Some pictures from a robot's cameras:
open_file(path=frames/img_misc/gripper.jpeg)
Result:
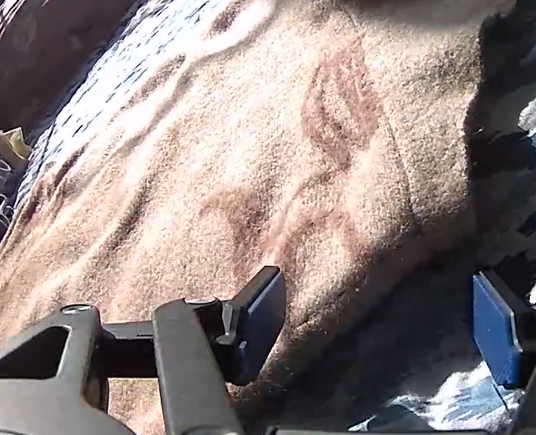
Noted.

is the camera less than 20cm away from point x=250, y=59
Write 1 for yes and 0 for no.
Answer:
0
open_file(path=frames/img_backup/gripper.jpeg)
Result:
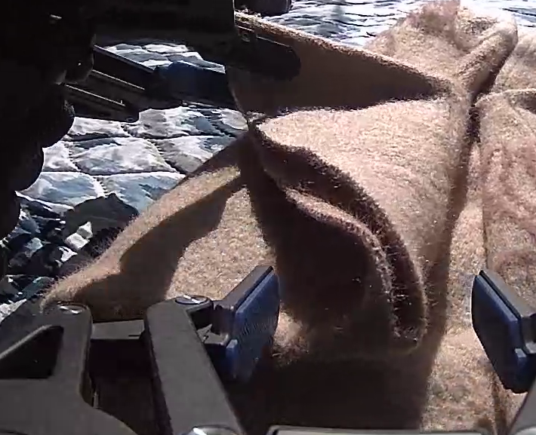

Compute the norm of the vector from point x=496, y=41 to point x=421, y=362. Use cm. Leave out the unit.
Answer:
26.4
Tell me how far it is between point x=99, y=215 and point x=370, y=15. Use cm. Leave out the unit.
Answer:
40.5
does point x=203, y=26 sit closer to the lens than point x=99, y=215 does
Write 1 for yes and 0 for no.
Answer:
1
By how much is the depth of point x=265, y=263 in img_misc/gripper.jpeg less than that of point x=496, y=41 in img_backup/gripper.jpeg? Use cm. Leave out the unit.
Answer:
13.7
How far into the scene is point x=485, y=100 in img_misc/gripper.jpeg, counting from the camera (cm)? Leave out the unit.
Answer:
17.6
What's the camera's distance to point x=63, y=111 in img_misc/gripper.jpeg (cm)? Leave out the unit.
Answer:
102.9
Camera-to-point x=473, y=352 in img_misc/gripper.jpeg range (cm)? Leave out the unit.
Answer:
13.5
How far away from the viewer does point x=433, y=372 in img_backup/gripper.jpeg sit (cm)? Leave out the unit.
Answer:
16.1
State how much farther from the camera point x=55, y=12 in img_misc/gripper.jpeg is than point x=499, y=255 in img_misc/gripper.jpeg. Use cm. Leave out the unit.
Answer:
118.0
